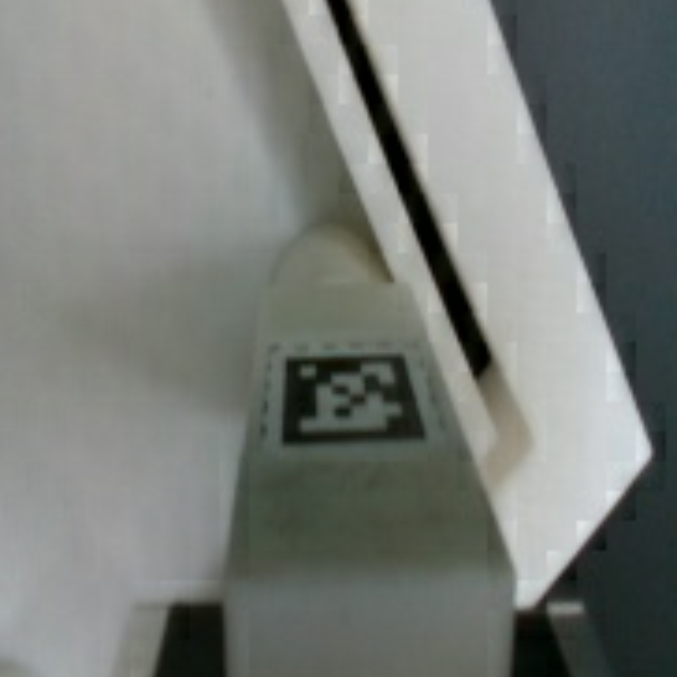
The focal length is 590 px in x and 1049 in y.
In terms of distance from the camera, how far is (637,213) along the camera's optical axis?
0.506 ft

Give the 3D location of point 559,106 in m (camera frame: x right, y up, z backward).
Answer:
(0.054, 0.032, -0.147)

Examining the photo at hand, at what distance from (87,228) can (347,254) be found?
2.49 inches

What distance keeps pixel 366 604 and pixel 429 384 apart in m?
0.03

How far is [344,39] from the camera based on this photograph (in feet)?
0.40

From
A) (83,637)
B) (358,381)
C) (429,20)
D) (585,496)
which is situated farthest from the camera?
(83,637)

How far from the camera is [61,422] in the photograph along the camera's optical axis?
0.487ft

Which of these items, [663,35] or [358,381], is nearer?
[358,381]

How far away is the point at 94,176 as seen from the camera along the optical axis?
13.8 cm

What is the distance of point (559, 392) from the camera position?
5.12 inches

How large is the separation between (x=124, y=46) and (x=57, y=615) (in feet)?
0.29

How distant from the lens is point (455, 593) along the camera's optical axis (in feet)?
0.21

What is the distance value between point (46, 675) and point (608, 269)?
0.16 metres

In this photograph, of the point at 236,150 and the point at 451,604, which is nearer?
the point at 451,604

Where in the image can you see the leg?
(362, 485)

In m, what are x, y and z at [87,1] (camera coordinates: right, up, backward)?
(-0.057, 0.043, -0.131)

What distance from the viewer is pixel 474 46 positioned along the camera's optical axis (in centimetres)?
11.4

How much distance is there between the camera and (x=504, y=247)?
4.83 inches
